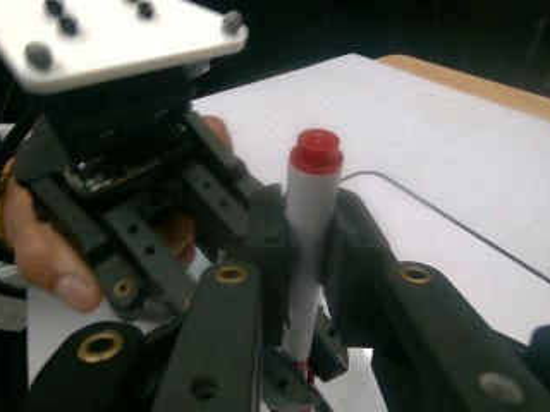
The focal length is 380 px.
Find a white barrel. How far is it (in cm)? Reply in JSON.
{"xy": [311, 201], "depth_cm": 8.4}
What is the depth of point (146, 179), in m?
0.14
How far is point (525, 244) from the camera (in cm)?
25.5
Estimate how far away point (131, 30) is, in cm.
10.3
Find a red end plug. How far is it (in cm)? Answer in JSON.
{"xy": [317, 153], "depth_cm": 7.8}
